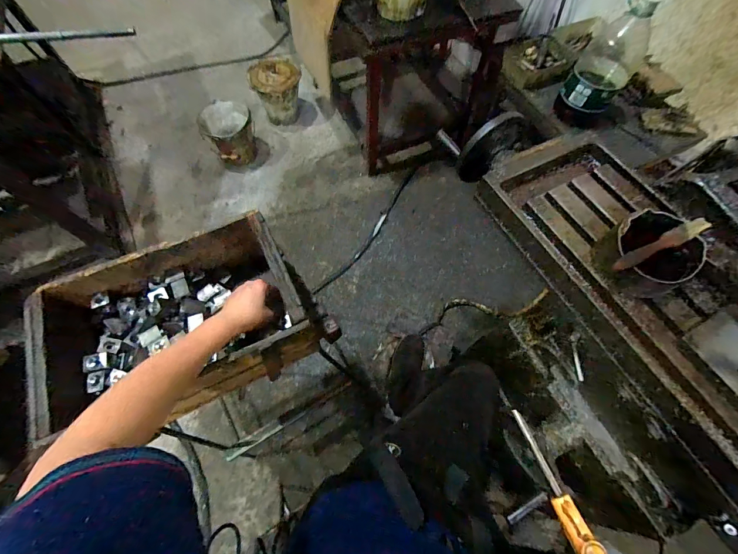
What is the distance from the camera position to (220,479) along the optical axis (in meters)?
1.103

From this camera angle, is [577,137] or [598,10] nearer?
[577,137]

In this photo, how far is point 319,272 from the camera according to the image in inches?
57.08

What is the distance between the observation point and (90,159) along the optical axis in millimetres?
1669

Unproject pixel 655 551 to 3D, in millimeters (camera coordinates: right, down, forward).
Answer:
(906, 867, 1034)

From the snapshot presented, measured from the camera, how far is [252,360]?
0.498 metres

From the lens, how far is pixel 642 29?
1029mm

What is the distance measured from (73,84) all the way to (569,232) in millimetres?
2379

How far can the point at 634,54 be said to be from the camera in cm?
107.3

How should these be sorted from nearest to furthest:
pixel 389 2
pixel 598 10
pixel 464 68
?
pixel 389 2 → pixel 598 10 → pixel 464 68

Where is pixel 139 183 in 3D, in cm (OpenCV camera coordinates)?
(-119.7, -48.8, 170.5)

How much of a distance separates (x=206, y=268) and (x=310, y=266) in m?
0.858

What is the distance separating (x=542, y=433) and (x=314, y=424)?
85.1 cm

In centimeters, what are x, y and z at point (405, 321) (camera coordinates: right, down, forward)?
(13.0, 16.2, 118.0)

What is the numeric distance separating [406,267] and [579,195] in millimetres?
944

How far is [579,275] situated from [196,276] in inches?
24.82

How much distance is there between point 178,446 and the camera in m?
1.165

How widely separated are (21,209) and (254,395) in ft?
4.398

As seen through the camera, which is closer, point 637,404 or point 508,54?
point 637,404

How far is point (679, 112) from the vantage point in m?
1.188

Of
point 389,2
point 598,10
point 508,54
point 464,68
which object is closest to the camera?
point 389,2

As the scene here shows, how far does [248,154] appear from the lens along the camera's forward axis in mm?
1706

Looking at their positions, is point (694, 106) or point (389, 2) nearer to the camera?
point (389, 2)
